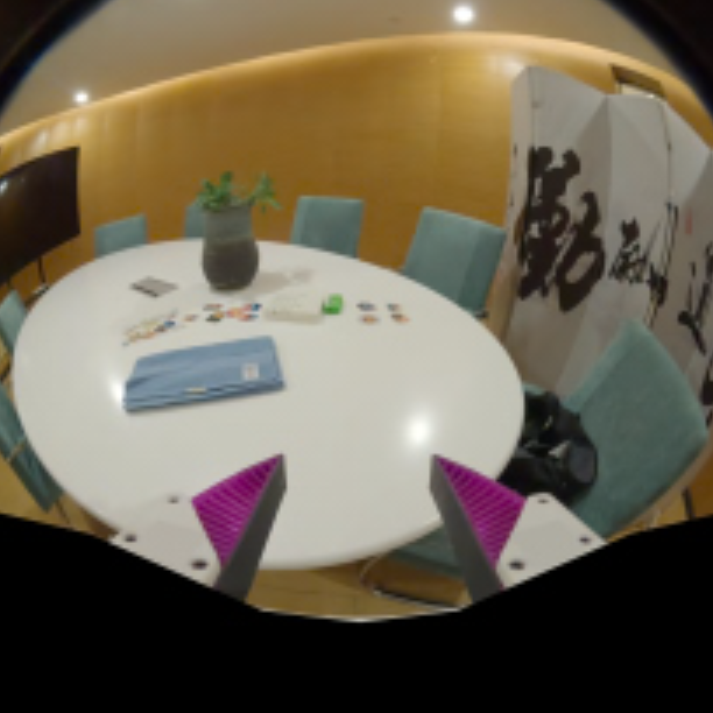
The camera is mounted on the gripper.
1. Give a pixel on a potted plant, and its distance along the optical axis in metres.
(232, 235), 0.9m
2. The point at (141, 152) from the point at (424, 204), distance, in metres? A rough figure will do. Leave out the unit.
3.4
3. Point to the blue folded towel, then give the depth in metres.
(204, 372), 0.6m
